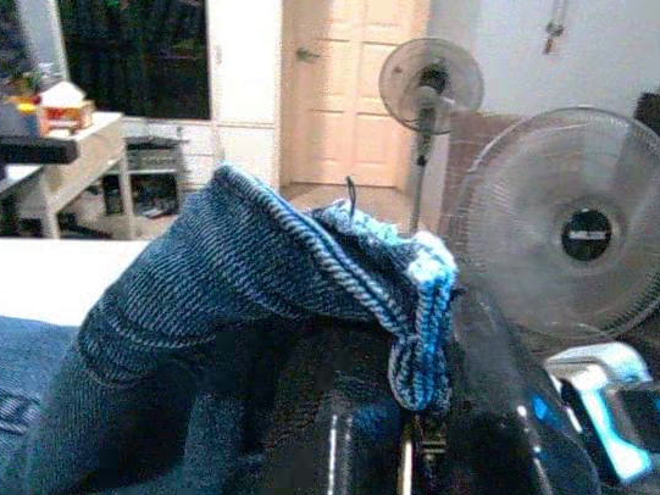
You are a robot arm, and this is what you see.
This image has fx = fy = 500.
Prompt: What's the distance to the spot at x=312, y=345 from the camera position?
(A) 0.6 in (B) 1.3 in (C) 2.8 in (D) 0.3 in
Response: C

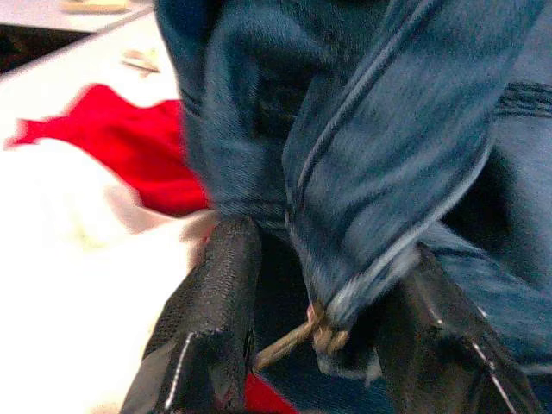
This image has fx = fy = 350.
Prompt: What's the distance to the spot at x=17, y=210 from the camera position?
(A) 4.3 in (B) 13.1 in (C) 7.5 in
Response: C

